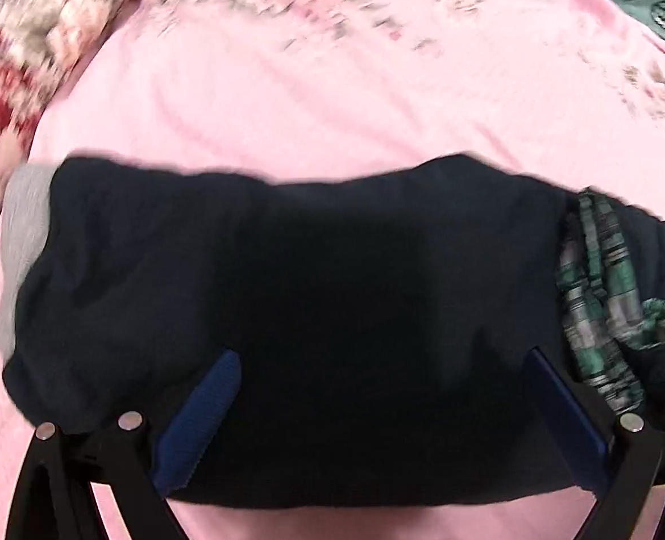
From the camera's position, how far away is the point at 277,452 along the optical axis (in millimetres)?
120

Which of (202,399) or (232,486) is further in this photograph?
(232,486)

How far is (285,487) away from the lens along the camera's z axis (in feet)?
0.38

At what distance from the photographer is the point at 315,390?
130 millimetres

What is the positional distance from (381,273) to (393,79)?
0.16 meters

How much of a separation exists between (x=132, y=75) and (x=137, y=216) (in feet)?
0.55

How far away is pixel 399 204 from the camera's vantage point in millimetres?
165

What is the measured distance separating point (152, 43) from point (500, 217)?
0.31 metres

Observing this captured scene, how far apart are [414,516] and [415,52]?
316 mm

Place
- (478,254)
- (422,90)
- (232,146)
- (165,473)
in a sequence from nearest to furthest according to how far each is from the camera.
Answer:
(165,473) < (478,254) < (232,146) < (422,90)

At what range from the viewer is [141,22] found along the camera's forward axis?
235 mm

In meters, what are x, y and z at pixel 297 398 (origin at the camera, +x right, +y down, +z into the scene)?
(-0.014, 0.049, 0.128)

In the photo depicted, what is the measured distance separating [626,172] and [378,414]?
0.996 ft

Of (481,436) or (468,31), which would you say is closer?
(481,436)

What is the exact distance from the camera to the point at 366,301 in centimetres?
14.5

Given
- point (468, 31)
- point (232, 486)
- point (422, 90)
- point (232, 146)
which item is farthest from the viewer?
point (468, 31)

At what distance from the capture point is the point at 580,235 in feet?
0.51

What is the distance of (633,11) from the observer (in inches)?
13.75

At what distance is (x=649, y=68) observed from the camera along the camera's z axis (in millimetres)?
304

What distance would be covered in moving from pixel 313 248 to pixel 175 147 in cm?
12.3

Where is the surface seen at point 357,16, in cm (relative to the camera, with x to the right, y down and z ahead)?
(1.5, -22.6, 25.3)

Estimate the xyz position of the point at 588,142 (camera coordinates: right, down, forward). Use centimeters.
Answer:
(22.3, -11.1, 23.2)

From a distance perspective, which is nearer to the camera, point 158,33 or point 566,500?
point 566,500
